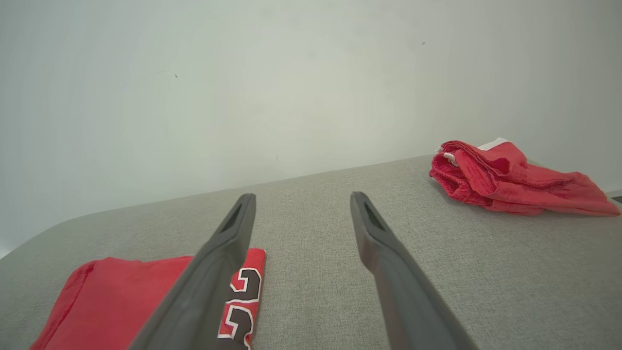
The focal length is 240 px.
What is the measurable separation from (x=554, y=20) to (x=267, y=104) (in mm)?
675

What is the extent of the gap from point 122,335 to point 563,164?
97.8 centimetres

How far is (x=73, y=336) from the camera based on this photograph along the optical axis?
0.202 metres

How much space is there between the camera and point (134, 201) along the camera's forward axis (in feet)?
2.350

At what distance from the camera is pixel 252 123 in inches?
23.90

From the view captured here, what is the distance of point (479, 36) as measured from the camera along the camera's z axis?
0.508 meters

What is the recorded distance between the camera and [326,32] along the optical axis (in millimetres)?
517

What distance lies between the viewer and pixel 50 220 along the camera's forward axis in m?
0.764

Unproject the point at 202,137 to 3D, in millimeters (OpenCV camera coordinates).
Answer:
(-284, -147, 627)

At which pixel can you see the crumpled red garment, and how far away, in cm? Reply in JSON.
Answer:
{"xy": [510, 180], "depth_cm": 25.3}

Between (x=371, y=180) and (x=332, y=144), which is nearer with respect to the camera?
(x=371, y=180)

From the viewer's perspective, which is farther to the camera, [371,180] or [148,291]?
[371,180]

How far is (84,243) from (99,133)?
396 mm

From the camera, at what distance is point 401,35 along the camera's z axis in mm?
514

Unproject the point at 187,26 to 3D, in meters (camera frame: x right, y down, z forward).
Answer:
(-0.274, -0.374, 0.518)

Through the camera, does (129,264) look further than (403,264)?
Yes

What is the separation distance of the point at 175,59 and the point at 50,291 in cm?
51.2

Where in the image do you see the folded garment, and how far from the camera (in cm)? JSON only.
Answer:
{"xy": [122, 302], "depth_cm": 21.8}

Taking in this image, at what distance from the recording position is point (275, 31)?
51.9 centimetres
